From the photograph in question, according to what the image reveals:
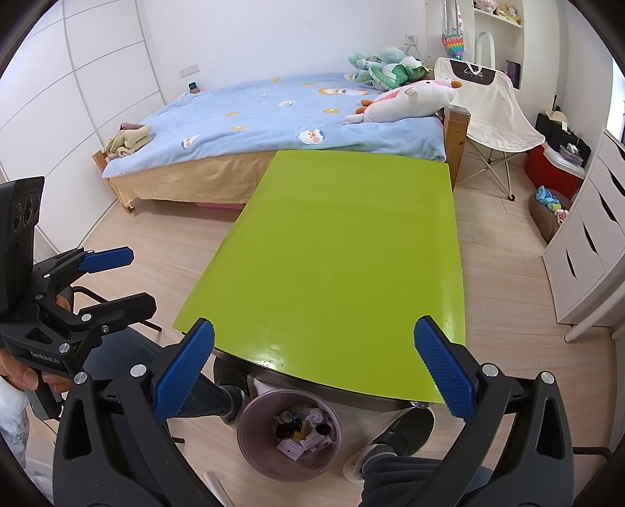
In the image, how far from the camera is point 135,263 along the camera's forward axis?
41.15 inches

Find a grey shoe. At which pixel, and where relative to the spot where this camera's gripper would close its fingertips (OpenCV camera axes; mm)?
(395,435), offset (201, 411, 308)

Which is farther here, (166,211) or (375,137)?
(166,211)

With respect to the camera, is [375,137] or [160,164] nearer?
[375,137]

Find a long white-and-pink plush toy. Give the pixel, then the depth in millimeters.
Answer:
(406, 100), 571 millimeters

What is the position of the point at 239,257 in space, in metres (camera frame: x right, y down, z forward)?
(-0.137, 0.008, 0.438)

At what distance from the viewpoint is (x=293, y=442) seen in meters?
0.470

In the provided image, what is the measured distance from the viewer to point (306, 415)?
51.9 cm

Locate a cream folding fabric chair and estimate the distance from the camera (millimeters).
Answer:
[492,113], 927 millimeters

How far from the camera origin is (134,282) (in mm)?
967

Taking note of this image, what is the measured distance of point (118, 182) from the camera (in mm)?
1109

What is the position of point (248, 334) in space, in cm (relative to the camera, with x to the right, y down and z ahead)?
(-9.5, 12.1, 33.6)

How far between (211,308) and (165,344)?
608 mm

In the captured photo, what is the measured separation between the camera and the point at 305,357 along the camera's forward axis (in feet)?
0.997

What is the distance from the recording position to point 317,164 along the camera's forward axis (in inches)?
23.89

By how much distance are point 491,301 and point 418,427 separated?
1.676 feet

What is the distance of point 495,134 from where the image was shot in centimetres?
87.4

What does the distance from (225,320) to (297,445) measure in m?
0.410

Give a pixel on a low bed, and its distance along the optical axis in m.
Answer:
(274, 113), 0.933 m

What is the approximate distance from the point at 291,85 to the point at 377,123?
102.9cm

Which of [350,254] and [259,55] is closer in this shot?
[350,254]
